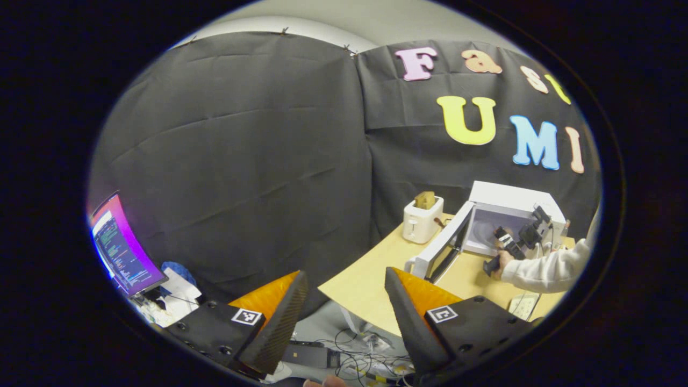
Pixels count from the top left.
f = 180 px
In this image, the spot at column 366, row 131 is behind the spot at column 269, row 183 by roughly 15.2 inches.
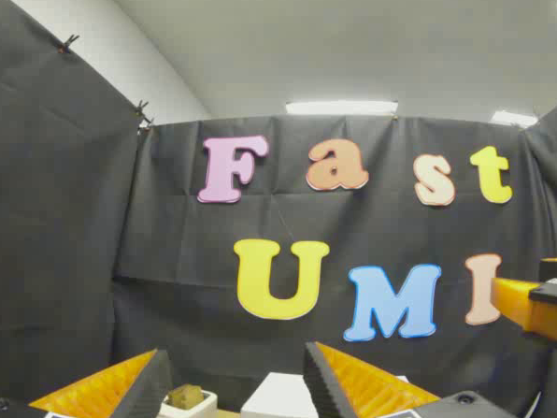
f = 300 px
In this image, the spot at column 122, row 77 is behind the spot at column 340, row 124 by roughly 30.0 inches.
